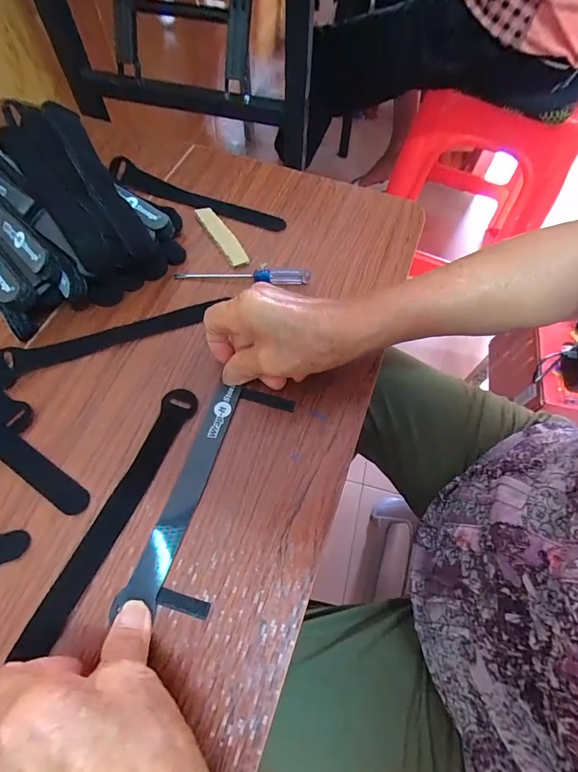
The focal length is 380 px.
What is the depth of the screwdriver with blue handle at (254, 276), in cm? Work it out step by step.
Endpoints: (174, 277), (309, 277)
Actual span: about 12.6 cm
Apparent span = 309 - 174 = 135 px
Distance from the camera = focal length * actual span / apparent span = 380 * 12.6 / 135 = 35.5 cm
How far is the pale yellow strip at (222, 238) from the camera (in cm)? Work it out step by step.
Endpoints: (202, 208), (243, 266)
Actual span: about 7.1 cm
Apparent span = sqrt((243 - 202)^2 + (266 - 208)^2) = 71 px
Distance from the camera = focal length * actual span / apparent span = 380 * 7.1 / 71 = 38.0 cm
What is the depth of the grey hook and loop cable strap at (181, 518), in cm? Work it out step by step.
Endpoints: (225, 385), (110, 621)
Actual span: about 18.8 cm
Apparent span = sqrt((225 - 110)^2 + (621 - 385)^2) = 263 px
Distance from the camera = focal length * actual span / apparent span = 380 * 18.8 / 263 = 27.2 cm
